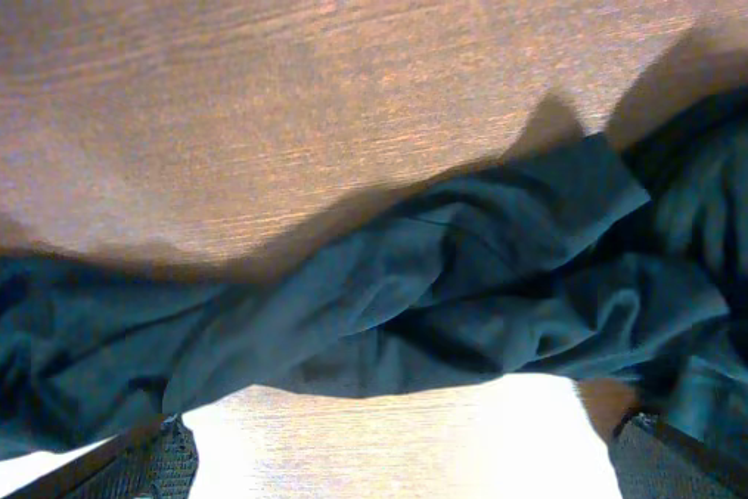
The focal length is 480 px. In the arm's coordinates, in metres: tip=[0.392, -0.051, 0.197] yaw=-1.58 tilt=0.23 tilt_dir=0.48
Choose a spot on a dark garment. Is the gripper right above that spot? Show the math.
Dark garment: at (499, 281)
Going straight down, the gripper lands at: (441, 253)
Gap right in the picture ≈ 0.032 m
Gap up in the picture ≈ -0.012 m
Picture right, in the arm's axes = (cos(yaw), sin(yaw)) = (cos(-1.58), sin(-1.58)) = (-0.009, -1.000)
Picture up, in the arm's axes = (-sin(yaw), cos(yaw)) = (1.000, -0.009)
Move = gap right × picture right + gap up × picture up = 0.032 × (-0.009, -1.000) + (-0.012) × (1.000, -0.009) = (-0.012, -0.032) m
Goal = tip + move = (0.392, -0.051) + (-0.012, -0.032) = (0.380, -0.083) m
Distance to move = √((-0.012)² + (-0.032)²) = 0.034 m
Lined up (within 0.02 m)? 0.034 ≥ 0.02, so no
